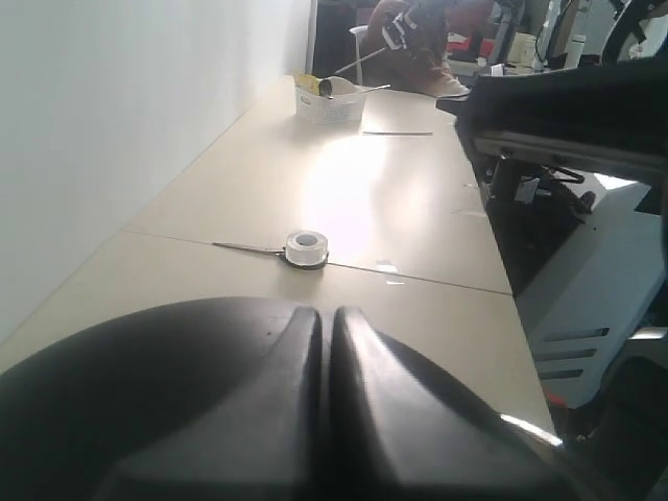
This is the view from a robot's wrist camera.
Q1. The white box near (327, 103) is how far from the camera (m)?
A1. 1.42 m.

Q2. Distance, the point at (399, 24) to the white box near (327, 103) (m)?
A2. 0.42 m.

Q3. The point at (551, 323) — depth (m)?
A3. 1.36 m.

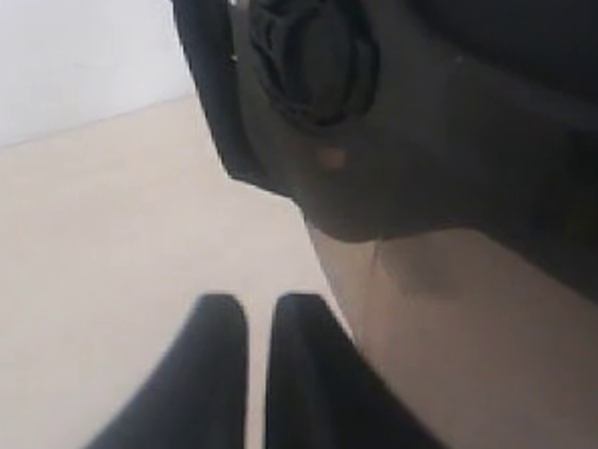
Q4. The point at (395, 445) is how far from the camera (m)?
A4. 0.08 m.

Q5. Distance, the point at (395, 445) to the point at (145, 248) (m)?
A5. 0.46 m.

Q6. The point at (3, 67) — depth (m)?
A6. 0.57 m.

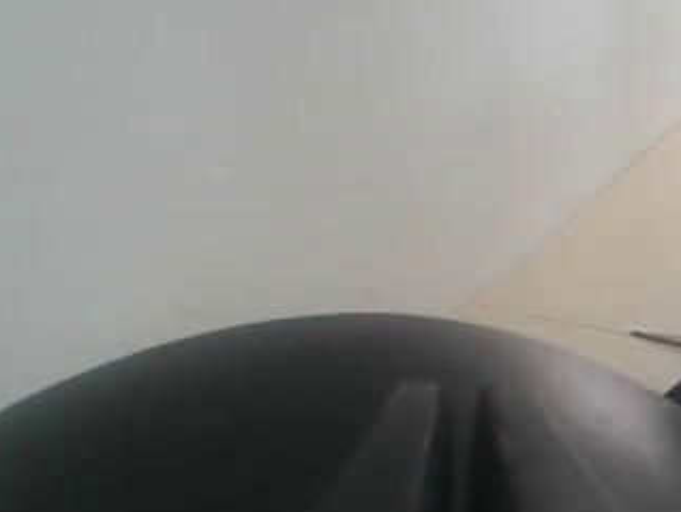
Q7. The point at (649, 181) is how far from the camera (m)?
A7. 1.16 m.

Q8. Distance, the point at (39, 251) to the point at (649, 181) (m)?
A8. 0.78 m.

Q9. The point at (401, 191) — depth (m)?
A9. 0.82 m.

